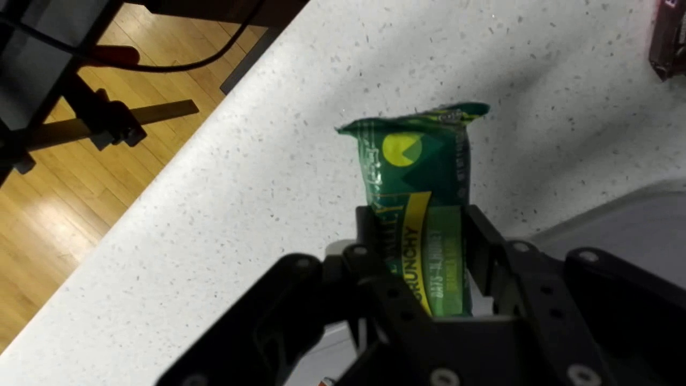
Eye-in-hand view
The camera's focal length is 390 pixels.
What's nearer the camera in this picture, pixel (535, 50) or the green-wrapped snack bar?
The green-wrapped snack bar, by the look of it.

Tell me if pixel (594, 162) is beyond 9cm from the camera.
yes

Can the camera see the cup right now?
no

